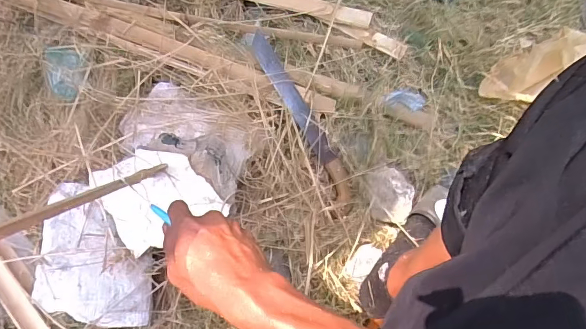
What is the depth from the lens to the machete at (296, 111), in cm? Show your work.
Edges: (256, 30), (347, 204)
Physical span across the view ~ 31.5 cm
Apparent span = sqrt((347 - 256)**2 + (204 - 30)**2) = 196 px
Focal length ~ 420 px
Distance from the camera = focal length * physical span / apparent span = 420 * 31.5 / 196 = 67.5 cm
